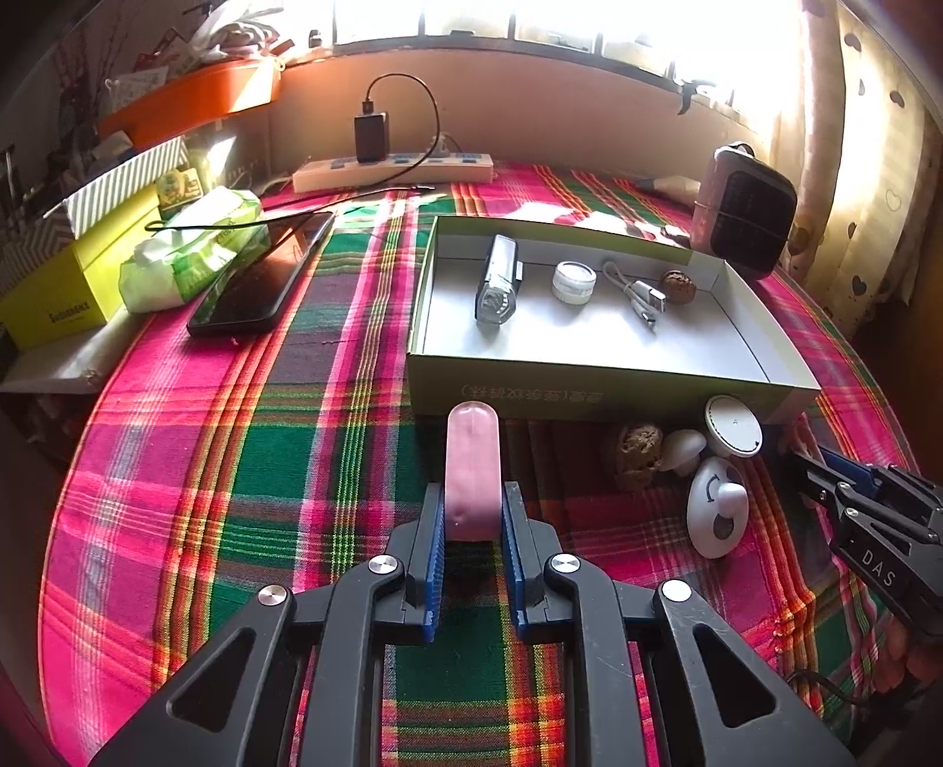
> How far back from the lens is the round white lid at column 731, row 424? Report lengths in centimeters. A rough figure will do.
13 centimeters
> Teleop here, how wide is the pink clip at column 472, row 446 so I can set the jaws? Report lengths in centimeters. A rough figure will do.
2 centimeters
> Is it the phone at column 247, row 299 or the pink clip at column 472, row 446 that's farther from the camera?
The phone
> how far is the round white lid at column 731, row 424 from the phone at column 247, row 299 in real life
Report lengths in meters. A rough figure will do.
0.28 meters
